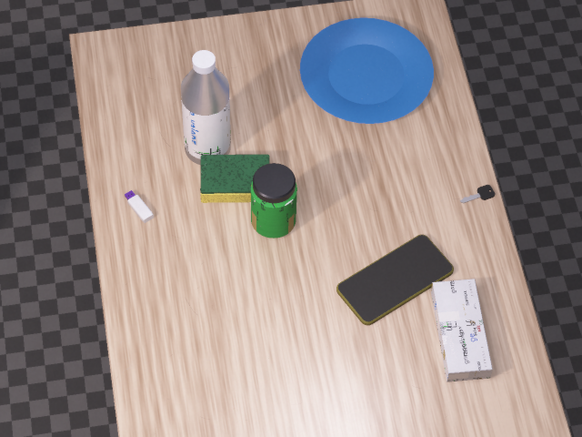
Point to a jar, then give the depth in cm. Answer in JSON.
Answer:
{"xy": [274, 200], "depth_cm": 207.0}

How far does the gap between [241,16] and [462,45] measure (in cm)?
115.2

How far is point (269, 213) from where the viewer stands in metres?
2.09

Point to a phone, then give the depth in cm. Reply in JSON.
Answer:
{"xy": [394, 279], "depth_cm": 210.8}

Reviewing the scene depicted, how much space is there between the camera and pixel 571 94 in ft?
11.00

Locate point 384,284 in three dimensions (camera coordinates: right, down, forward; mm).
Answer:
(124, 88, 2104)

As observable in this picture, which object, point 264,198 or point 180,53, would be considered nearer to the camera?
point 264,198

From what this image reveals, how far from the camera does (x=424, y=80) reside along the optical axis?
2285 mm

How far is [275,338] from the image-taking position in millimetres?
2067

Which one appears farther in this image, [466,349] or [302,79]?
[302,79]

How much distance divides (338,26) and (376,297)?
458mm

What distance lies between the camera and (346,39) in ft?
7.64

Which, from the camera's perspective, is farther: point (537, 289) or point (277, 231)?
point (537, 289)

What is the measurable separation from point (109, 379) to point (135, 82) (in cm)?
85.1

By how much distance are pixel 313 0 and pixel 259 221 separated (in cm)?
144.7

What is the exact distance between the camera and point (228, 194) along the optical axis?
216.1 centimetres

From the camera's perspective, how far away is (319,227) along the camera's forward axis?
2.16 metres

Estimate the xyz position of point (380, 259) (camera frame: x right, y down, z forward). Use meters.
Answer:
(0.120, 0.056, 2.125)

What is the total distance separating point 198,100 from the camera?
2.09m
